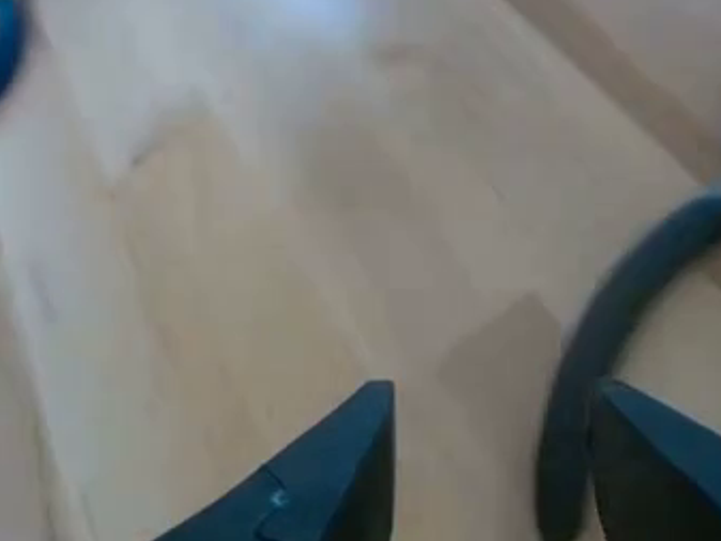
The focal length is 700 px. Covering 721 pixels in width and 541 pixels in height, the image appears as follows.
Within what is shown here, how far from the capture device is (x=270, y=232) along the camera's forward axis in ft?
0.66

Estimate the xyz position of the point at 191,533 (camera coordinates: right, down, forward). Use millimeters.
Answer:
(-15, 23, 64)

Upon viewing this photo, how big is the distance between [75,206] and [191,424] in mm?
97

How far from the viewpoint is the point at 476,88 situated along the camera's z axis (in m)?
0.19

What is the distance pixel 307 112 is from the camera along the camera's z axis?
213mm

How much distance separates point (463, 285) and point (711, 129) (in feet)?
0.22

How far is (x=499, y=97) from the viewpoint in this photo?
0.18 meters

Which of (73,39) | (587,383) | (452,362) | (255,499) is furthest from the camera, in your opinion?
(73,39)

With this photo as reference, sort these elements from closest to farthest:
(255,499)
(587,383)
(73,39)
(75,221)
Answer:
(255,499) → (587,383) → (75,221) → (73,39)

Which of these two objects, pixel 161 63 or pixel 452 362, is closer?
pixel 452 362

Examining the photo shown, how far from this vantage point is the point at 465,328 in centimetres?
16.2

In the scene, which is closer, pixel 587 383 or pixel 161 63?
pixel 587 383

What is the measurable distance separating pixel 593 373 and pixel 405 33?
4.69 inches

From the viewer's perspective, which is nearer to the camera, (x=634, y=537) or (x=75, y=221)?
(x=634, y=537)

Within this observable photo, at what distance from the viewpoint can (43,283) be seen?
239mm

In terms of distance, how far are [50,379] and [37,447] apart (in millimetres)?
20

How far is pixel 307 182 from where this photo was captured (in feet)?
0.67

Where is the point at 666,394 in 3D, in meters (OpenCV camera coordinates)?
(0.062, 0.025, 0.135)

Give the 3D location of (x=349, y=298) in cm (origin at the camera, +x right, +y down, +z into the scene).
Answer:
(-0.2, 0.7, 18.1)

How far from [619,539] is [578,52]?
0.424 feet

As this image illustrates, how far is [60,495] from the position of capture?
20.2 centimetres

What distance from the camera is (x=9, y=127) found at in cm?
28.3

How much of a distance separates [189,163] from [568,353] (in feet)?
0.45
